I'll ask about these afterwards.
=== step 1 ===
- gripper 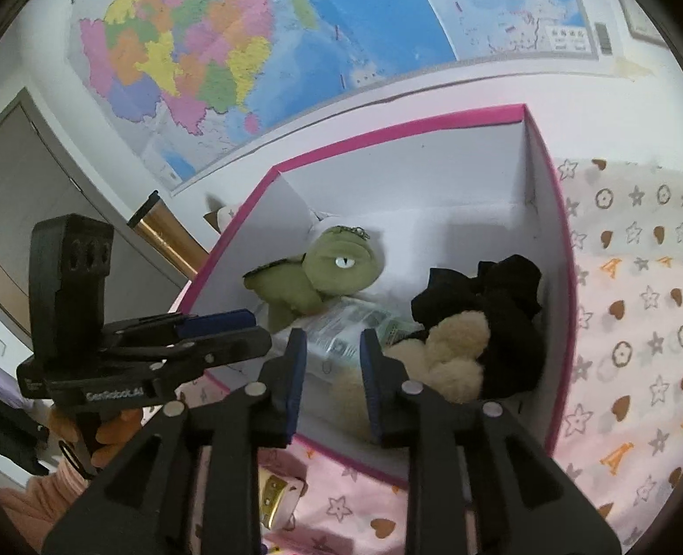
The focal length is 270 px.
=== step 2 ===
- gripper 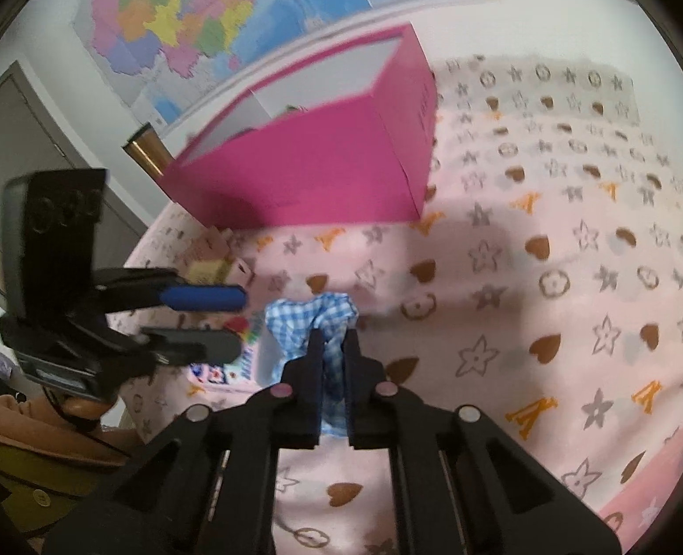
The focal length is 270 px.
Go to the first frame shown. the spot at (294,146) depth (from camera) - 12.9 inches
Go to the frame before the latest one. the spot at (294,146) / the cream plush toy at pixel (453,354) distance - 12.6 inches
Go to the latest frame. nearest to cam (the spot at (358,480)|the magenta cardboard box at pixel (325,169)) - the spot at (358,480)
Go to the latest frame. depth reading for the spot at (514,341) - 4.5 inches
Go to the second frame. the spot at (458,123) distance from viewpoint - 9.4 inches
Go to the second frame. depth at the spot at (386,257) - 7.2 inches
